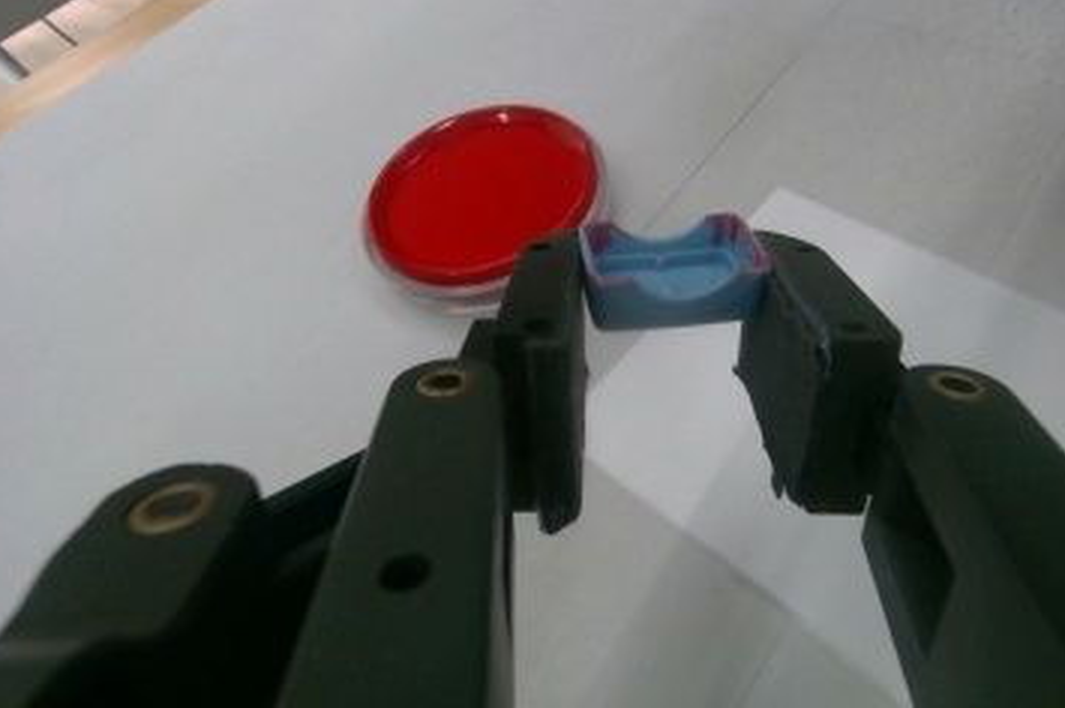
What does the small blue cap at (661, 283) measure across (centimetres)? Return JSON. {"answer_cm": 1.2}
How long is the small blue cap at (661, 283) physically (centimetres)? Return JSON. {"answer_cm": 2.4}
